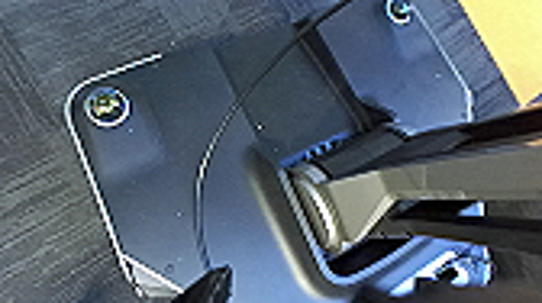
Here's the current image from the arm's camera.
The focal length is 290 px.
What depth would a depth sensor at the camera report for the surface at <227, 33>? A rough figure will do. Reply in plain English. Estimated at 0.75 m.
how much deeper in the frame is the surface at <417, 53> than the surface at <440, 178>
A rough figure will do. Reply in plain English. It's 0.33 m deeper.
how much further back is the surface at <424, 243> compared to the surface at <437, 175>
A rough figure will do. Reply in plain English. 0.22 m, approximately.
